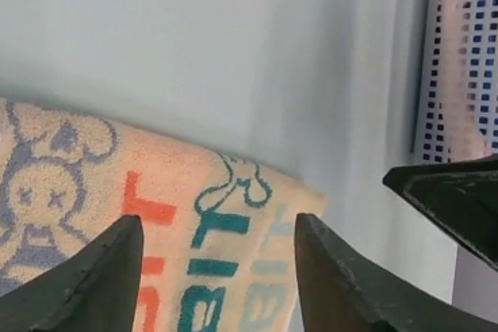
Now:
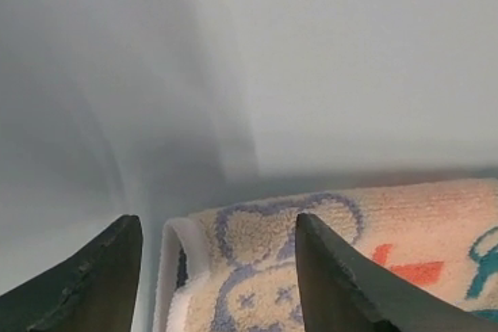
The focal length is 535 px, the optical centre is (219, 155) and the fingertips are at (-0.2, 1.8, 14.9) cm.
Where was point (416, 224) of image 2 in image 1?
[154, 157]
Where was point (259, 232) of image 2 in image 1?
[39, 117]
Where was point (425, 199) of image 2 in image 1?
[163, 141]
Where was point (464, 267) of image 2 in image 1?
[191, 217]
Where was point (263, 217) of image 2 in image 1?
[43, 110]
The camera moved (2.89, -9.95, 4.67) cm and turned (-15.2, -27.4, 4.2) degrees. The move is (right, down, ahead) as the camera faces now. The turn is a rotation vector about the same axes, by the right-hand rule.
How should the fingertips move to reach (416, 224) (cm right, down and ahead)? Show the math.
Same point in image 1: (154, 157)
Lens distortion: small
Corrected for the turn = (154, 157) rotated by (15.2, 27.4, -4.2) degrees = (417, 0)
Disparity in y = 0 - 224 = -224 px
Pixels from centre = 0 - 155 = -155 px
Depth = (focal length * move down - pixels from centre * move ahead) / disparity = (535 * (-9.95) - (-155) * 4.67) / (-224) = (-5323.25 - (-723.85)) / (-224) = -4599.4 / (-224) = 20.5 cm
Right of the camera = (x - centre x) * depth / focal length = (416 - 219) * 20.5 / 535 = 7.5 cm
Down from the camera = (y - centre y) * depth / focal length = (224 - 155) * 20.5 / 535 = 2.6 cm
From the fingertips = (right, down, depth) - fingertips = (7.5, 2.6, 20.5) - (-0.2, 1.8, 14.9) = (7.7, 0.8, 5.6) cm
If I closed now, would that point be between the fingertips? no
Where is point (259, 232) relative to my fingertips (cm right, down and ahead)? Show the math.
Same point in image 1: (39, 117)
Lens distortion: small
Corrected for the turn = (39, 117) rotated by (15.2, 27.4, -4.2) degrees = (293, -25)
Disparity in y = -25 - 232 = -257 px
Pixels from centre = -25 - 155 = -180 px
Depth = (focal length * move down - pixels from centre * move ahead) / disparity = (535 * (-9.95) - (-180) * 4.67) / (-257) = (-5323.25 - (-840.6)) / (-257) = -4482.65 / (-257) = 17.4 cm
Right of the camera = (x - centre x) * depth / focal length = (259 - 219) * 17.4 / 535 = 1.3 cm
Down from the camera = (y - centre y) * depth / focal length = (232 - 155) * 17.4 / 535 = 2.5 cm
From the fingertips = (right, down, depth) - fingertips = (1.3, 2.5, 17.4) - (-0.2, 1.8, 14.9) = (1.5, 0.7, 2.5) cm
If I closed now, would that point be between the fingertips? no
